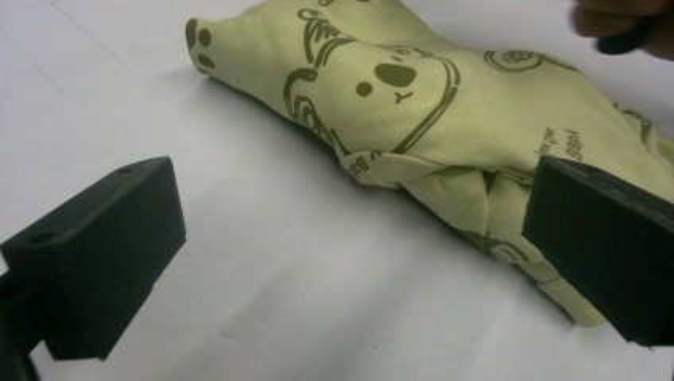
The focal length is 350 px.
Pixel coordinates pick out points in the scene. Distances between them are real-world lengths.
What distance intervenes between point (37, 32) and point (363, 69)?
173 mm

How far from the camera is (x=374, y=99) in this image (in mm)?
133

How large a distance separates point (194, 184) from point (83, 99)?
0.07 m

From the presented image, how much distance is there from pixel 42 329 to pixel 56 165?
113 mm

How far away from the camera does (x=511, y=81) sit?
0.16 m

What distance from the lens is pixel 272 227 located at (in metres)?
0.14

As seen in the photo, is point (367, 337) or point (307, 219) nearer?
point (367, 337)

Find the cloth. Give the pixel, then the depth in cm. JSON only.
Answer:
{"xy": [445, 119], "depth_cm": 13.0}

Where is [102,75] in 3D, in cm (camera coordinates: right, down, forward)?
(-11.6, -5.7, 16.9)

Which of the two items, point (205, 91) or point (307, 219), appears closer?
point (307, 219)

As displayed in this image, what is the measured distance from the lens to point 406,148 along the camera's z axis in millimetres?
131

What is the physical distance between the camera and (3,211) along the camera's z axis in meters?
0.12

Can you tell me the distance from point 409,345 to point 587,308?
74 mm

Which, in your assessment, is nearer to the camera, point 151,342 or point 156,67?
point 151,342

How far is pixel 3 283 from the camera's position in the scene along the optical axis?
5.1 cm

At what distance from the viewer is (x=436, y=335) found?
0.13 meters

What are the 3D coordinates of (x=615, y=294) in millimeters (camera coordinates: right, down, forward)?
(51, 19, 63)

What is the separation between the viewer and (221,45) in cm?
15.7
